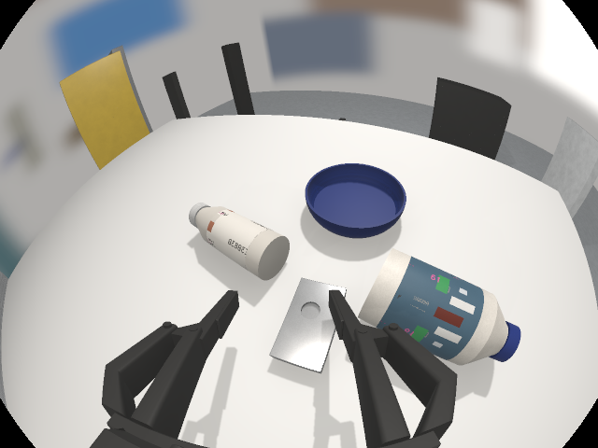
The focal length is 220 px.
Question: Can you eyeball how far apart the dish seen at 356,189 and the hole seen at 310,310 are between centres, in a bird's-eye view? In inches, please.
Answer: 5 inches

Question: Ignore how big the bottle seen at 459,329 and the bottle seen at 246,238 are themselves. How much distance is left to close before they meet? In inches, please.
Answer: 3 inches

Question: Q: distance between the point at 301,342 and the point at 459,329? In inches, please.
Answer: 4 inches

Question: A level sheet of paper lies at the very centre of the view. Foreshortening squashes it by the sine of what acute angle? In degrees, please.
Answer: 46 degrees

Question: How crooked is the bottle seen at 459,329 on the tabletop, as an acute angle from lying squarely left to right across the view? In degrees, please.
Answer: 37 degrees

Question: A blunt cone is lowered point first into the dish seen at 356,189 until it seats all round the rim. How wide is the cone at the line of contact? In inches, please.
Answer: 4 inches

